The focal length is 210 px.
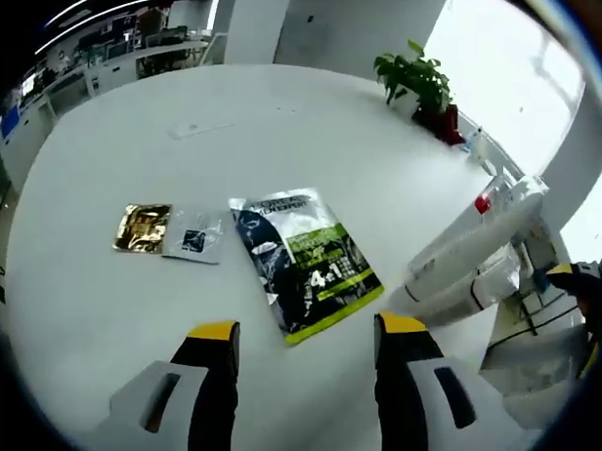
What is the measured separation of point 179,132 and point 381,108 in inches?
28.21

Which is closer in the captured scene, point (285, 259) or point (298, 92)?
point (285, 259)

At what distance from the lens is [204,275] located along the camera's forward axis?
17.3 centimetres

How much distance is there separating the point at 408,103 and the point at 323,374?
37.44 inches

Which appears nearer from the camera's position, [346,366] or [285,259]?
[346,366]

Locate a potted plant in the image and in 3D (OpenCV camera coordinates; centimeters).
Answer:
[423, 80], at (48.1, -57.0, 55.8)

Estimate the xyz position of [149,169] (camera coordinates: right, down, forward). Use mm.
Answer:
(-215, -78, 227)

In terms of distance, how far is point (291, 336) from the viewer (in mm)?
157

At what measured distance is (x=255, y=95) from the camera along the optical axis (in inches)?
17.70

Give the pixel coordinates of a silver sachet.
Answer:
(195, 235)

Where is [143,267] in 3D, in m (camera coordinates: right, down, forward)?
(-0.154, 0.042, 0.156)

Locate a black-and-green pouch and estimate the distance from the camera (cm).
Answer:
(306,262), 20.4 cm

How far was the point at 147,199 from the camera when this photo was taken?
20.0 centimetres

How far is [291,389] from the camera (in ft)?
0.427

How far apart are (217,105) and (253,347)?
45.0cm

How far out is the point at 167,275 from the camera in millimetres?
161

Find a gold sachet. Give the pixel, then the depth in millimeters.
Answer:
(143, 228), 177 millimeters

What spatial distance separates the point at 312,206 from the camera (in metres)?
0.254

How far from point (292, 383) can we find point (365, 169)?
0.330 meters

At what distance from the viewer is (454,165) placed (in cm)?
56.0

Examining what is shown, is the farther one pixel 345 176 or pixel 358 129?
pixel 358 129
